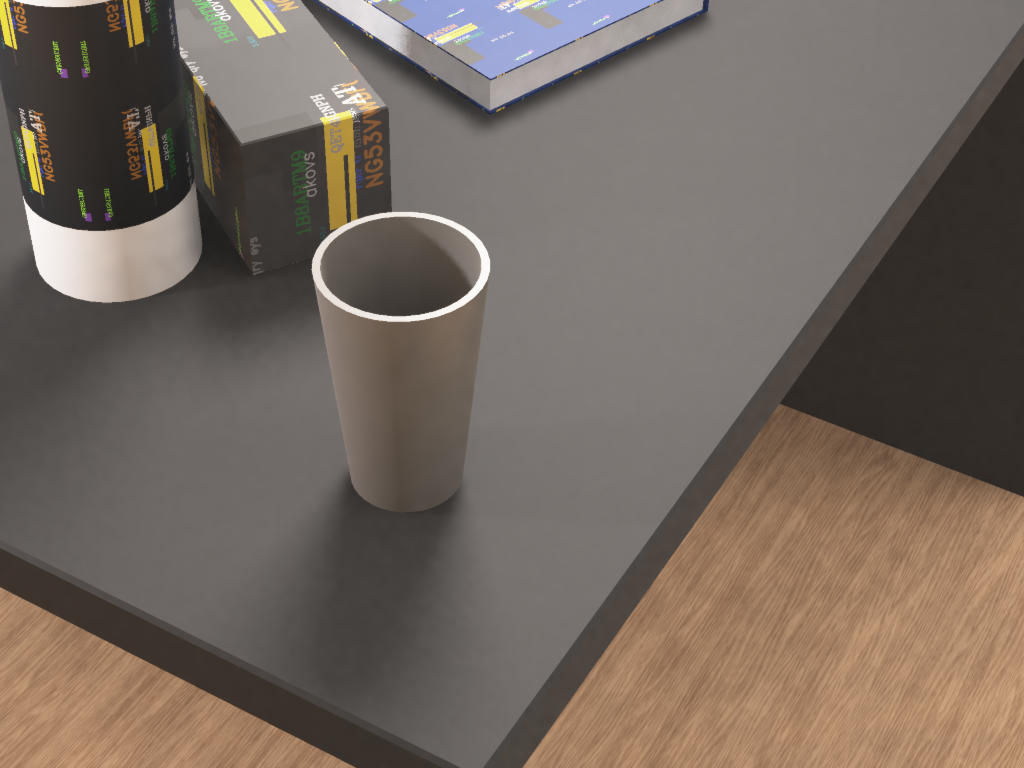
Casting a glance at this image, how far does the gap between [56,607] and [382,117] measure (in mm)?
258

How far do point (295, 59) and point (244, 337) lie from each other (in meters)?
0.14

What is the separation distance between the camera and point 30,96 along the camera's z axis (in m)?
0.75

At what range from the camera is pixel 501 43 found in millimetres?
950

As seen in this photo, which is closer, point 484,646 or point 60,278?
point 484,646

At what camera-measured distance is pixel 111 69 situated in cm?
74.4

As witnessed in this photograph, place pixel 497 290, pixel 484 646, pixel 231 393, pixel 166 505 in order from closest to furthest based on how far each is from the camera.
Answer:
pixel 484 646, pixel 166 505, pixel 231 393, pixel 497 290

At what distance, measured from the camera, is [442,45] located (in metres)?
0.95

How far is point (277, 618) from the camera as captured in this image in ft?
2.25

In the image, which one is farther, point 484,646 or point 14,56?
point 14,56

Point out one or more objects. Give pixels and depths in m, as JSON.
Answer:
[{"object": "cup", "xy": [403, 358], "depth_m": 0.662}]

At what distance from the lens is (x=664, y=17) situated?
1.00 meters

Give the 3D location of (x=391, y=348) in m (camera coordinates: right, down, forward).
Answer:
(-0.043, -0.013, 0.658)

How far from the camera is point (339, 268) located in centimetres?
69.2

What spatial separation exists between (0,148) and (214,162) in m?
0.14

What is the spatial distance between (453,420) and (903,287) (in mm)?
1222

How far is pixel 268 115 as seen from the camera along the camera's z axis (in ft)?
2.64

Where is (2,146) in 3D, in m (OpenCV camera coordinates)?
(-0.253, -0.118, 0.910)
